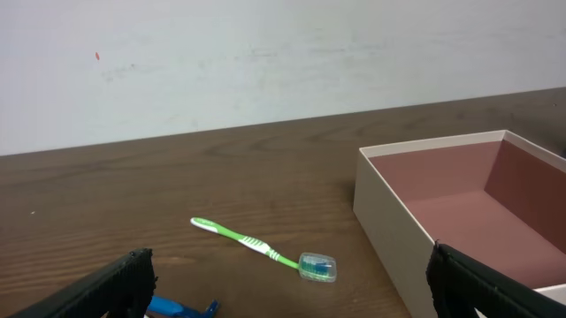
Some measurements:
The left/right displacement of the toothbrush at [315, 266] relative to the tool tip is 30 mm to the right.
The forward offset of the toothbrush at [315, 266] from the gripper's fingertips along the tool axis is 133 mm.
